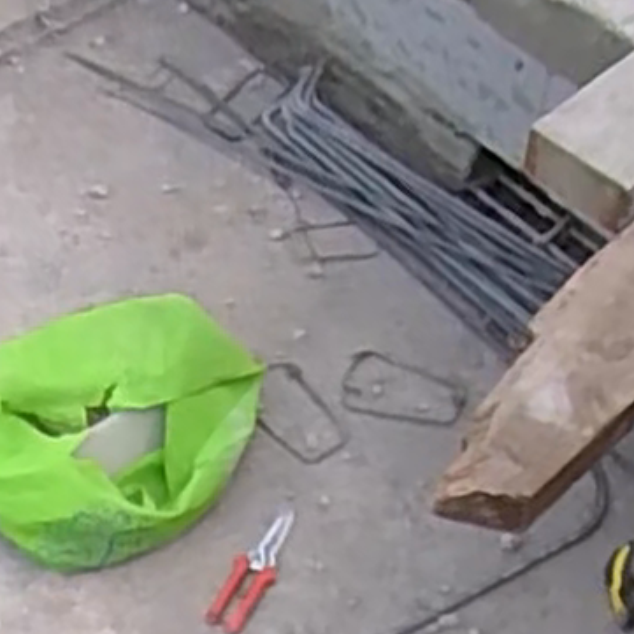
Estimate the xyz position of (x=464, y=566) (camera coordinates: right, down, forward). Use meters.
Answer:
(0.174, 0.295, 1.496)

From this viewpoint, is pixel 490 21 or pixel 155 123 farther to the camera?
pixel 155 123

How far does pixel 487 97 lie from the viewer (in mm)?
1673

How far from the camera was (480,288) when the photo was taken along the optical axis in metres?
1.717

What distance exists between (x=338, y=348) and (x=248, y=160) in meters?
0.360

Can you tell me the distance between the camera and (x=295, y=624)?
4.699ft

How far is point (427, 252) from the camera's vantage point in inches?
68.73

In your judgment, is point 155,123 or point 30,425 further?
point 155,123

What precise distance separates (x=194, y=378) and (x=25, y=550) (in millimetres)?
275

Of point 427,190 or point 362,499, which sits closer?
point 362,499

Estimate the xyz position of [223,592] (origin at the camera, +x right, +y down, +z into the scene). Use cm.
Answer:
(-10.7, 31.6, 144.4)

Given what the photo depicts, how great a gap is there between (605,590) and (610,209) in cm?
51.0

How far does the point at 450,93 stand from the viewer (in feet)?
5.687

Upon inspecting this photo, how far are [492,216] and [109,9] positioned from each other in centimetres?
72.9

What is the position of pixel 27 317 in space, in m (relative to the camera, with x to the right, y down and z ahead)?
(-0.385, 0.000, 1.673)

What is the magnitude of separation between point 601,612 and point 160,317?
62.6 centimetres

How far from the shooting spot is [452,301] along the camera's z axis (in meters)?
1.722

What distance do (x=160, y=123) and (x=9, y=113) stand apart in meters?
0.232

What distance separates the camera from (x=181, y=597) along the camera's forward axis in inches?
56.84

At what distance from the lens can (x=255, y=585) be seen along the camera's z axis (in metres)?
1.455

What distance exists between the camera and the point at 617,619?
145.7 cm
